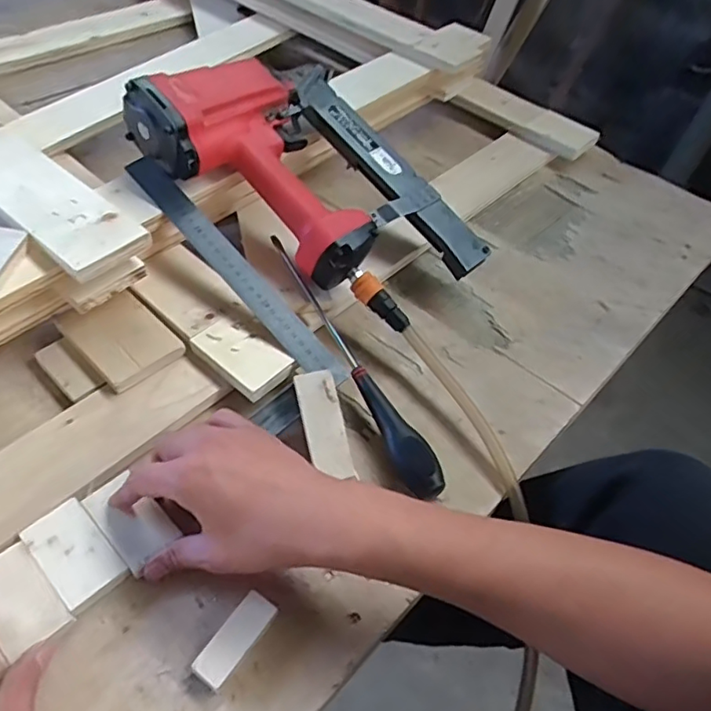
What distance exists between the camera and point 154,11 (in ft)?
3.340

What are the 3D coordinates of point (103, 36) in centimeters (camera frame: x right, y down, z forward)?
(-39.8, -50.4, 92.8)

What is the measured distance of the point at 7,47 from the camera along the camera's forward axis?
0.871 metres

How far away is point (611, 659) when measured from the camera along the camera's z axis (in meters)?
0.323

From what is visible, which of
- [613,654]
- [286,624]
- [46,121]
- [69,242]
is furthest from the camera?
[46,121]

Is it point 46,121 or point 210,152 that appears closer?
point 210,152

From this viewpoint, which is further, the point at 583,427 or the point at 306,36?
the point at 583,427

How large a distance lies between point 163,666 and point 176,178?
0.428 meters

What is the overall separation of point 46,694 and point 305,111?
1.889ft

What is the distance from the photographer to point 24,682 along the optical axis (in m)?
0.357

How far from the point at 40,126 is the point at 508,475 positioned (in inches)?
25.41

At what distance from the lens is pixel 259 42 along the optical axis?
91.2 centimetres

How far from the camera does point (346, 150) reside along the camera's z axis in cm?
63.2

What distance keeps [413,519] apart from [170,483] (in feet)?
0.515

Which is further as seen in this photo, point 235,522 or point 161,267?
point 161,267

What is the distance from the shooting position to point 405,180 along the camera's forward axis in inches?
24.85

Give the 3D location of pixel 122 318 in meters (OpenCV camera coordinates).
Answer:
(-0.215, -0.034, 0.541)

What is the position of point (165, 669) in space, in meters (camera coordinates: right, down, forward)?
(-0.124, 0.205, 0.384)

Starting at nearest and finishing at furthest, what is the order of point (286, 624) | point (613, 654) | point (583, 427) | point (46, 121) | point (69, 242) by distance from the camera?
point (613, 654), point (286, 624), point (69, 242), point (46, 121), point (583, 427)

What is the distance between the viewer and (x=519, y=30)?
96.24 inches

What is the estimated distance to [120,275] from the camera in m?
0.525

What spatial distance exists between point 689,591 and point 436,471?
18.9 cm

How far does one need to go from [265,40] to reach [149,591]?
83.8 cm
